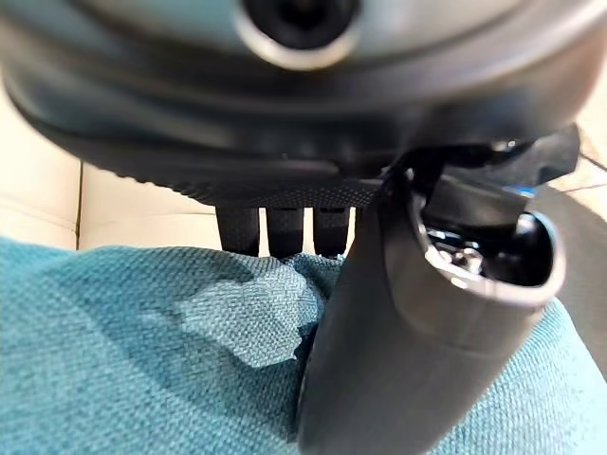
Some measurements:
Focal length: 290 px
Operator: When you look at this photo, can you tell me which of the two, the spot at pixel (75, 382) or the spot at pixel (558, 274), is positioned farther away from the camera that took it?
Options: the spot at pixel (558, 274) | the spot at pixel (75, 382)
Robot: the spot at pixel (75, 382)
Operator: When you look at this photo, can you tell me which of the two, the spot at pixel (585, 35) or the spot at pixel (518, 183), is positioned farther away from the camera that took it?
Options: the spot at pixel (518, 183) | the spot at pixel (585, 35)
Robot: the spot at pixel (518, 183)
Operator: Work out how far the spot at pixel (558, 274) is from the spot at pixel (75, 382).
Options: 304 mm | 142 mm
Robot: 142 mm
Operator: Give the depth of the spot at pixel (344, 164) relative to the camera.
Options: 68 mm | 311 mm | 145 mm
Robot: 68 mm
